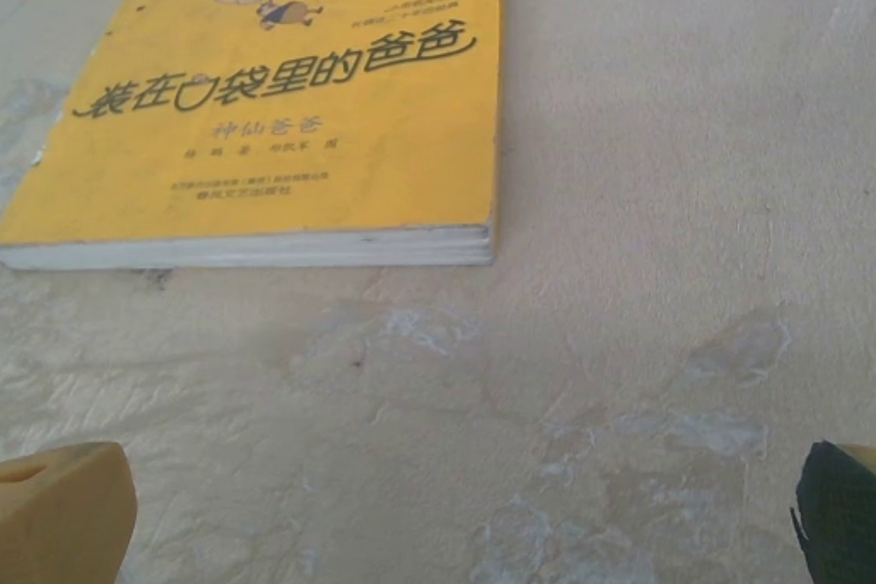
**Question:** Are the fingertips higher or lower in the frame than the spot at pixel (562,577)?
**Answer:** Higher

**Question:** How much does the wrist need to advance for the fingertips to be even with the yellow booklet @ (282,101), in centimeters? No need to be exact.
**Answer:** Approximately 13 centimeters

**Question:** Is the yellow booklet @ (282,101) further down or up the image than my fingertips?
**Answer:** Up

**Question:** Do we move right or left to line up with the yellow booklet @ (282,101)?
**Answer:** Left

